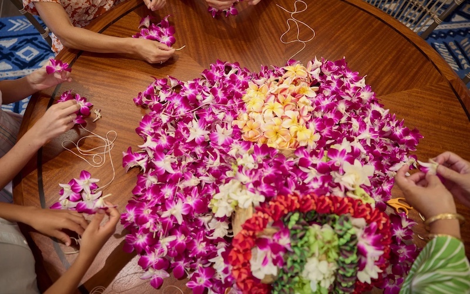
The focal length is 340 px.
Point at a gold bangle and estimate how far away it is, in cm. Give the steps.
Pixel: (445, 217)
Edges: (425, 220), (463, 217)
Size in the image = √((463 − 425)² + (220 − 217)²) = 38 px
Physical size ≈ 6.6 cm
Depth = focal length × physical size / size in the image = 340 × 6.6 / 38 = 59.1 cm
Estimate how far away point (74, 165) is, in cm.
73.0
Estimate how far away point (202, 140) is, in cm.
71.5
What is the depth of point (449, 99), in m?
0.854
